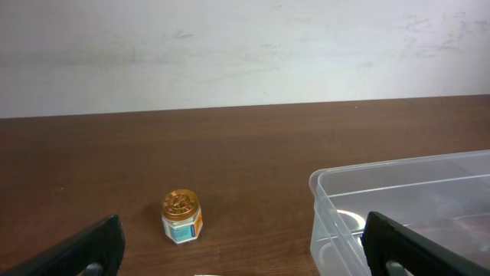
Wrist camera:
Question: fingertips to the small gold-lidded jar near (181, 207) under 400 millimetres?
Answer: yes

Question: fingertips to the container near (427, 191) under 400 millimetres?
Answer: yes

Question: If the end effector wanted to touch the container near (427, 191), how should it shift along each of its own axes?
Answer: 206 millimetres right, then 104 millimetres down, then 155 millimetres forward

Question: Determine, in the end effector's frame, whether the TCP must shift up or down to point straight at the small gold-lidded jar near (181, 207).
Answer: down

